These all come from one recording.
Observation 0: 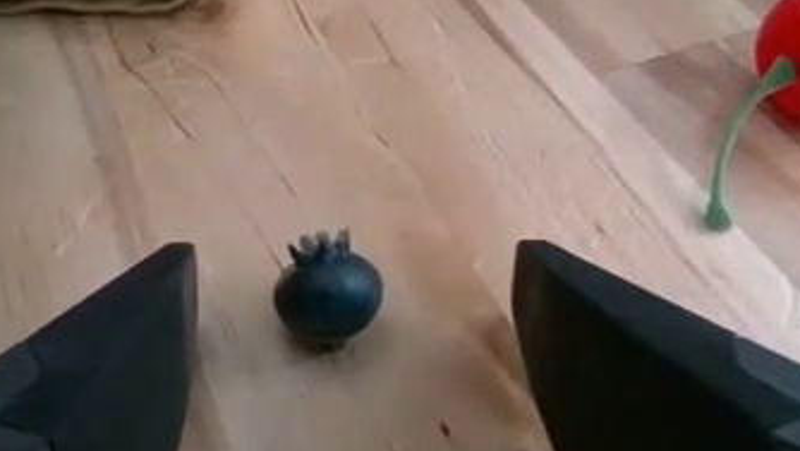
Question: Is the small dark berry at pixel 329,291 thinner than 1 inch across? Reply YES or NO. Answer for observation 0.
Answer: YES

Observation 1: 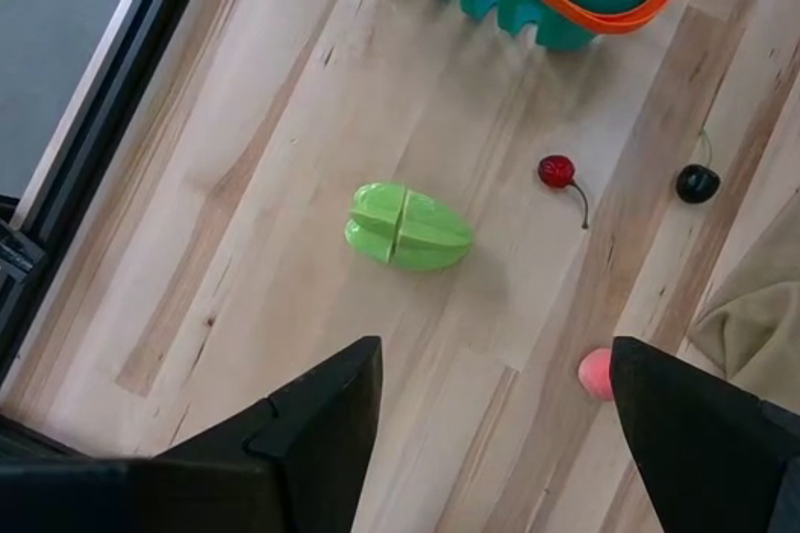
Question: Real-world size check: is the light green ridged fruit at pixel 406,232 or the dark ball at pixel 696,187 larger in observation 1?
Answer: light green ridged fruit

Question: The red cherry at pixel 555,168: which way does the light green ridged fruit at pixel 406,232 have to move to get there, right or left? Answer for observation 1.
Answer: right

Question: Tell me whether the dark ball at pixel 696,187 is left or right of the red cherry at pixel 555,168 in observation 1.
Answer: right

